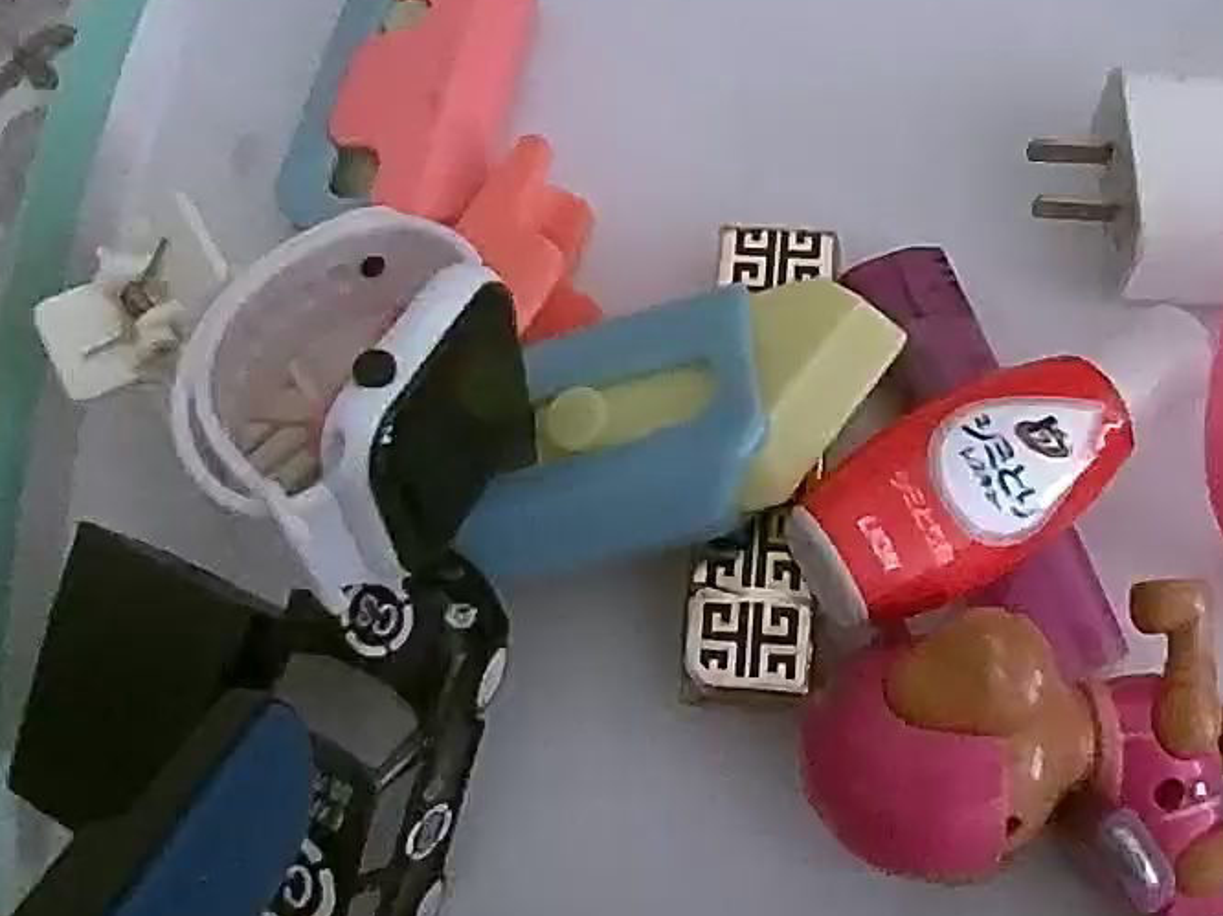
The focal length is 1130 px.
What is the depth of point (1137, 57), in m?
0.228
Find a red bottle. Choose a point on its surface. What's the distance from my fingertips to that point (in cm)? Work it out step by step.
Where the fingertips would meet: at (778, 681), depth ≈ 12.9 cm
Red bottle: at (957, 489), depth ≈ 16.1 cm
Forward = object depth − fingertip depth = 16.1 − 12.9 = 3.2 cm
Right of the fingertips ≈ 2.6 cm
Down from the fingertips ≈ -1.9 cm
Straight-line distance = √(forward² + right² + down²) = √(3.2² + 2.6² + (-1.9)²) = 4.5 cm
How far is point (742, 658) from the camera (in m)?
0.169
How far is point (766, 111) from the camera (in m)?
0.225
